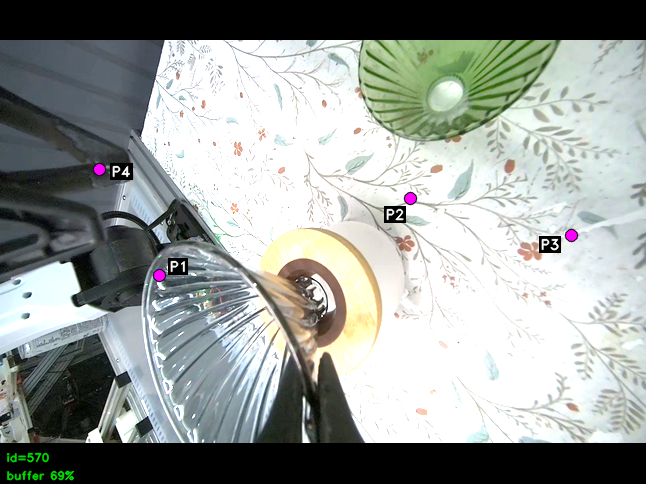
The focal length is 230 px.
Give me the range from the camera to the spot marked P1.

11.0 cm

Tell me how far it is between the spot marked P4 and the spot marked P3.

28.9 cm

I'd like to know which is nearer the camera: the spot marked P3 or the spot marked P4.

The spot marked P4

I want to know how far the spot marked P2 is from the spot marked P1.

19.9 cm

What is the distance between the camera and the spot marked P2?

21.0 cm

